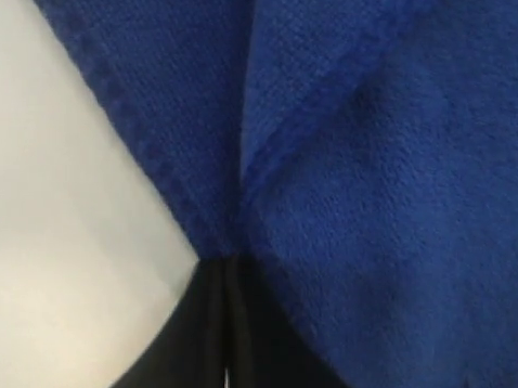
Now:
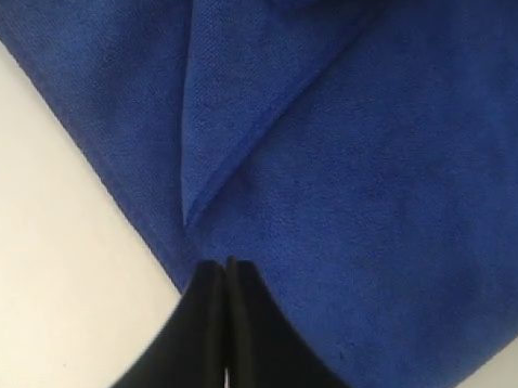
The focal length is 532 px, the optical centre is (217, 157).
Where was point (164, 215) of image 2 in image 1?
[204, 153]
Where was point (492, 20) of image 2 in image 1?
out of view
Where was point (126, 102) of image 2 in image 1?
out of view
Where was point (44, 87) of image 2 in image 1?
out of view
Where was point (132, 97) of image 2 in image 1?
out of view
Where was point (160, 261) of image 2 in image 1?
[191, 234]
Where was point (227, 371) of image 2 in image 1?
on the gripper
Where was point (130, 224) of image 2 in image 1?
[137, 163]
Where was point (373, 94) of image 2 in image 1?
out of view
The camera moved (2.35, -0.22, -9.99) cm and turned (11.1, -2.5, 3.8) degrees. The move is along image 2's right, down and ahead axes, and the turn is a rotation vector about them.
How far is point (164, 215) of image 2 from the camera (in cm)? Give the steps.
In image 1: (204, 153)
Lens distortion: small
Without the rotation = (204, 153) rotated by (-11.1, 2.5, -3.8) degrees = (230, 257)
Disparity in x = 230 - 164 = 66 px
Pixels from centre = 230 - 217 = 13 px
Depth = (focal length * move right - pixels from centre * move ahead) / disparity = (532 * 2.35 - 13 * (-9.99)) / 66 = (1250.2 - (-129.87)) / 66 = 1380.07 / 66 = 20.9 cm
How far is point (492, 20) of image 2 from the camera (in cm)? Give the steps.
In image 1: out of view, so can't triangulate
Estimated depth: about 21.7 cm
